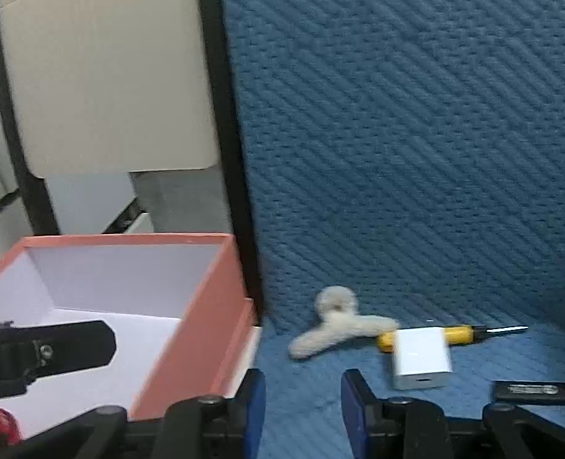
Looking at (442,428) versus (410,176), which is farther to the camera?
(410,176)

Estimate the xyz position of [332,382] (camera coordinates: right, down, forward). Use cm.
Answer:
(4.8, 14.8, 42.8)

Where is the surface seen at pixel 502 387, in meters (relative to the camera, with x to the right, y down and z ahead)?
(0.206, 0.145, 0.378)

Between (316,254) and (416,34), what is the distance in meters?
0.238

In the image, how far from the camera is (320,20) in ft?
1.205

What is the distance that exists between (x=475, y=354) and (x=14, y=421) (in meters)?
0.463

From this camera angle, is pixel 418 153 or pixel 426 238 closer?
pixel 418 153

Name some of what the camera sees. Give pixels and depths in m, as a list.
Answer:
- blue quilted seat cover [416,147]: 0.397 m

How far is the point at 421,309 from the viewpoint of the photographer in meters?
0.471

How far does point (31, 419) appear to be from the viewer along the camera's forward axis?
42.7 cm

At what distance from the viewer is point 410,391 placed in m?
0.405

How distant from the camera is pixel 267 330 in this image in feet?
1.655

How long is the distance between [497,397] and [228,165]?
1.115 feet

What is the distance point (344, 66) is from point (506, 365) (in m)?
0.327

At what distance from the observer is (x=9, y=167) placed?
690 millimetres

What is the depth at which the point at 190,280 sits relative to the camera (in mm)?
510

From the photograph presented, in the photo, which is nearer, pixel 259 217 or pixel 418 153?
pixel 418 153

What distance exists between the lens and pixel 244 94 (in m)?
0.403
